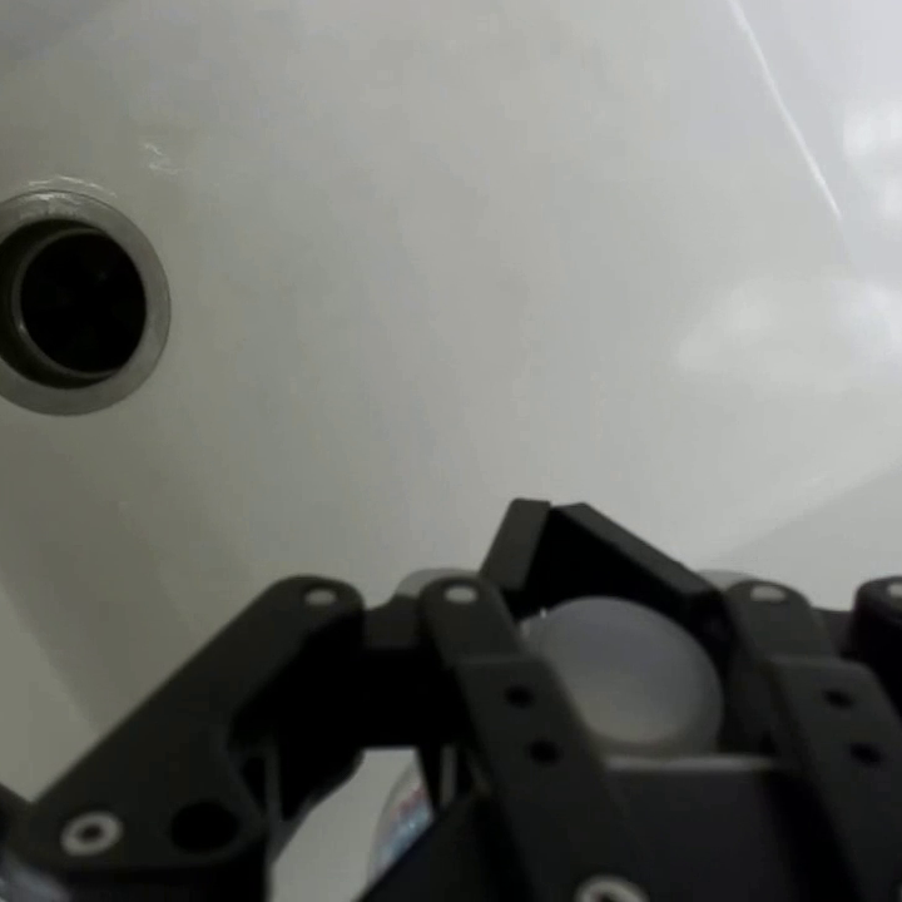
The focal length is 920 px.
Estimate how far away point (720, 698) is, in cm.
9.8
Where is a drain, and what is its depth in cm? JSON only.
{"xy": [60, 286], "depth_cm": 47.0}
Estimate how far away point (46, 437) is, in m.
0.48
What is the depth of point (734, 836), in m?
0.09
